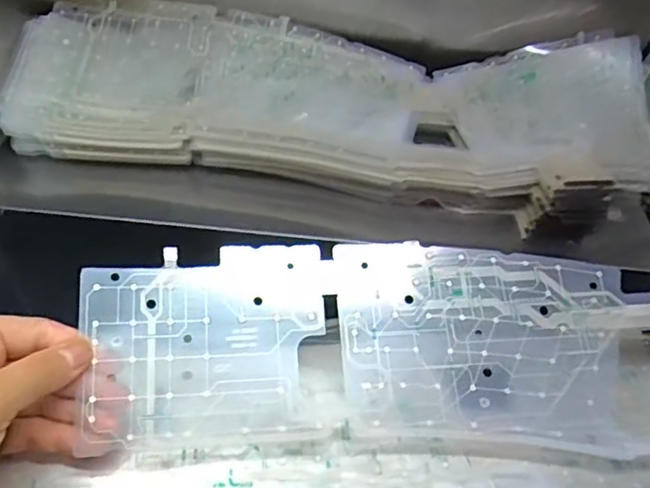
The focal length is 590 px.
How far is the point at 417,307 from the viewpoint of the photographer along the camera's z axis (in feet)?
1.05

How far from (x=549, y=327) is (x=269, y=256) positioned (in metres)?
0.15

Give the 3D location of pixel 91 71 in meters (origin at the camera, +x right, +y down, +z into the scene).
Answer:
(-0.170, -0.125, 0.415)

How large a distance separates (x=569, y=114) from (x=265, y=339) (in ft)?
0.97

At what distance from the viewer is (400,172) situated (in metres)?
0.40

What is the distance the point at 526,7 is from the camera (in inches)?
18.03

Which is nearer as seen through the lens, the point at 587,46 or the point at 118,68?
the point at 118,68

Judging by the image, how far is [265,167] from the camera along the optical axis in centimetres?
41.5

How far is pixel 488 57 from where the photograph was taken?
18.90 inches

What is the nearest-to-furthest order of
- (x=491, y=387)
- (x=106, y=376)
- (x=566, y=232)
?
(x=106, y=376) < (x=491, y=387) < (x=566, y=232)

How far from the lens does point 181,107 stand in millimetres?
406

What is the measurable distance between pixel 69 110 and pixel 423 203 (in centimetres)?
26.1

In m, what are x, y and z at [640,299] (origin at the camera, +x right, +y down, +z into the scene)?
(0.171, 0.030, 0.332)

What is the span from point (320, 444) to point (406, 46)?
1.058 ft

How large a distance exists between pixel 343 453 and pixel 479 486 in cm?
7.2

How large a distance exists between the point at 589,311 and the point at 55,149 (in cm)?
35.6

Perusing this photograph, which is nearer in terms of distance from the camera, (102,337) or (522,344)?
(102,337)

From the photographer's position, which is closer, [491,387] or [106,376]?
[106,376]

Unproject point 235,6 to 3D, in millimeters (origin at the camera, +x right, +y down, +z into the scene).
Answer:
(-69, -182, 445)

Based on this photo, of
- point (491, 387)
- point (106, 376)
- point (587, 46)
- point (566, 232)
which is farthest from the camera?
point (587, 46)

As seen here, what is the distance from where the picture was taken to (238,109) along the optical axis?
409 millimetres

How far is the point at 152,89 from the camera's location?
16.37 inches

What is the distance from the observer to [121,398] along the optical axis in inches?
10.92
